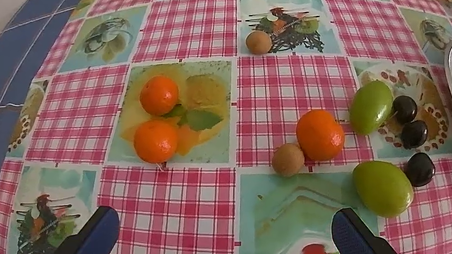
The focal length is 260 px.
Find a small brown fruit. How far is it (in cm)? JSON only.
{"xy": [288, 159], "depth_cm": 18.2}
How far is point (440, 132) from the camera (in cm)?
19.7
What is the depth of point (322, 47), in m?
0.259
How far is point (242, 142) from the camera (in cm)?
21.6
